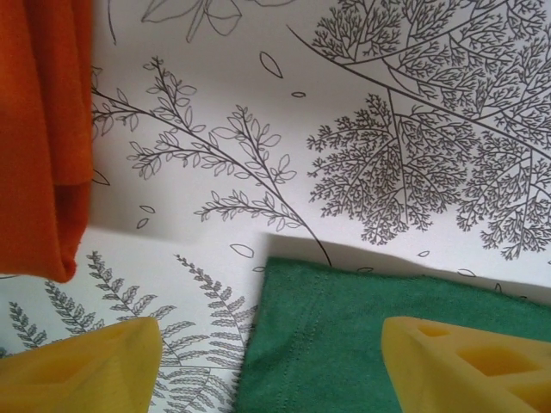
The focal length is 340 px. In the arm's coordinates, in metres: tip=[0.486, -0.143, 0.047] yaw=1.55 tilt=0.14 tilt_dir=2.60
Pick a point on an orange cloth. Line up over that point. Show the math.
Orange cloth: at (43, 129)
Where the gripper would land: (278, 281)
Offset right in the picture ≈ -0.058 m
Offset up in the picture ≈ 0.056 m
Picture right, in the arm's axes = (cos(yaw), sin(yaw)) = (cos(1.55), sin(1.55)) = (0.021, 1.000)
Picture up, in the arm's axes = (-sin(yaw), cos(yaw)) = (-1.000, 0.021)
Move = offset right × picture right + offset up × picture up = -0.058 × (0.021, 1.000) + 0.056 × (-1.000, 0.021) = (-0.057, -0.057) m
Goal = tip + move = (0.486, -0.143) + (-0.057, -0.057) = (0.429, -0.200) m
Length of the move = √((-0.057)² + (-0.057)²) = 0.081 m
Lined up before the move (within 0.02 m)? 0.081 ≥ 0.02, so no
